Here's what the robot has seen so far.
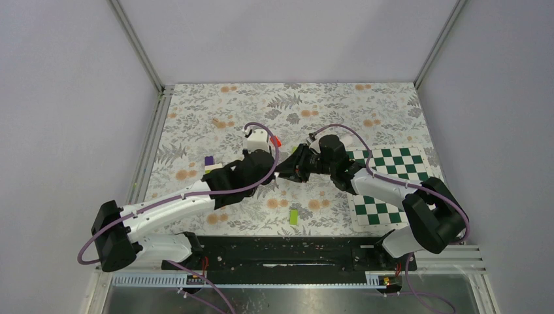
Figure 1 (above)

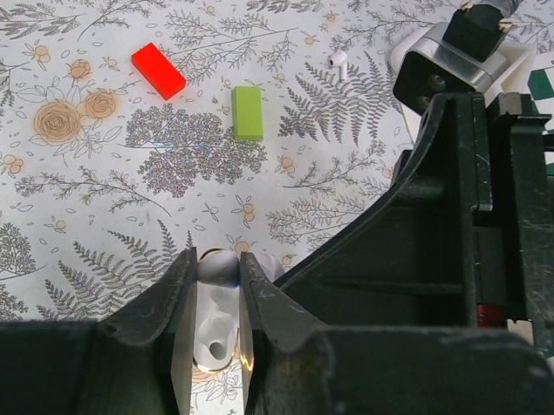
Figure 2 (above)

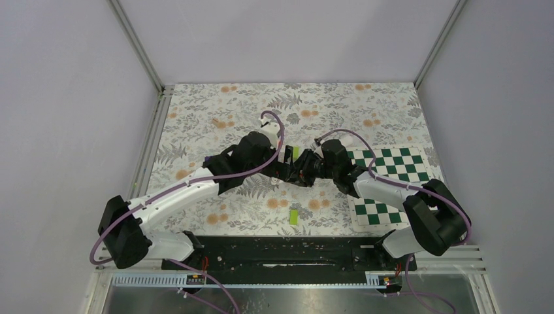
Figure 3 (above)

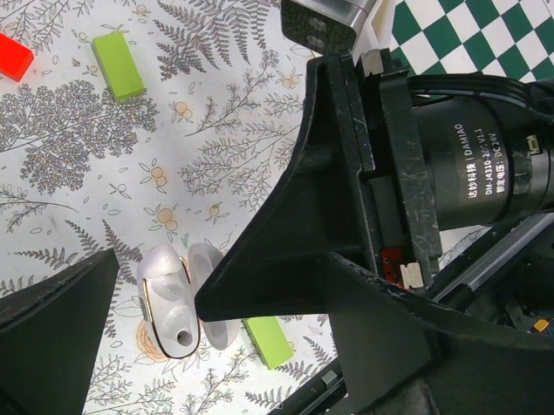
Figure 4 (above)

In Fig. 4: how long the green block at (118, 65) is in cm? It's about 5.3 cm long.
